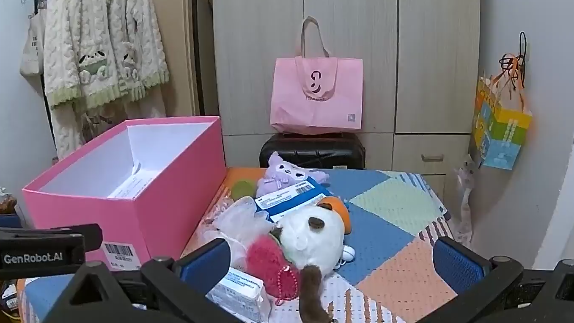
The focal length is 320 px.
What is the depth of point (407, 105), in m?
1.20
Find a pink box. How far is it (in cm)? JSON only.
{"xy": [172, 175], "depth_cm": 32.8}
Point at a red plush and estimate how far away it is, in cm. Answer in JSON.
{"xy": [266, 263], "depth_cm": 28.3}
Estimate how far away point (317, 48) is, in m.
1.10
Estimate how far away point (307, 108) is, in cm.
106.2
